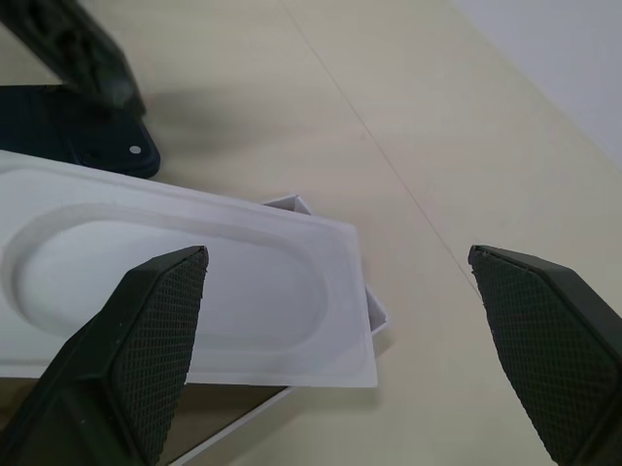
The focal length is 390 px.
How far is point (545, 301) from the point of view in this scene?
2.80 inches

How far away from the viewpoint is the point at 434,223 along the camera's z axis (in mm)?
268

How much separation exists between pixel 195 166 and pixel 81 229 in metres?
0.09

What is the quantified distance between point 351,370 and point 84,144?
0.587ft

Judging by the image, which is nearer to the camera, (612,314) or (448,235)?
(612,314)

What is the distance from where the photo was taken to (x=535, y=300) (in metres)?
0.07

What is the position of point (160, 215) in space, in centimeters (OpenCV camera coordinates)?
(-5.9, -0.7, 15.5)

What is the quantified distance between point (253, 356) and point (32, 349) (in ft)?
0.22

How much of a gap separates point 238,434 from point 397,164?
224mm

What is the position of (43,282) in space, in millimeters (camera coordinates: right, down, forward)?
(-86, 16, 125)

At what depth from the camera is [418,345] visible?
196 mm

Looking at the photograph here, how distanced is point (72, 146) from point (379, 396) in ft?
0.65

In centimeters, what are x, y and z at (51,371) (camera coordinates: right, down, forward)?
(-3.8, 2.1, 5.7)

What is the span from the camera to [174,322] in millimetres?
78

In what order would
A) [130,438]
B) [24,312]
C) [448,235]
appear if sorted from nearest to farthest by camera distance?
[130,438] → [24,312] → [448,235]

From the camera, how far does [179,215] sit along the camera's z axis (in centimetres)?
15.9

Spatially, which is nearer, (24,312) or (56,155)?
(24,312)

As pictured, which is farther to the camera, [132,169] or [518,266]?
[132,169]

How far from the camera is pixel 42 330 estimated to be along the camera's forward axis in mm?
116

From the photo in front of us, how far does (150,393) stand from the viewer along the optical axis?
2.63 inches

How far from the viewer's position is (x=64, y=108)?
0.21 meters

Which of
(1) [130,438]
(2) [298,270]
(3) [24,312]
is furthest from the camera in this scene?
(2) [298,270]

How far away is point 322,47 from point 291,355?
33.6cm
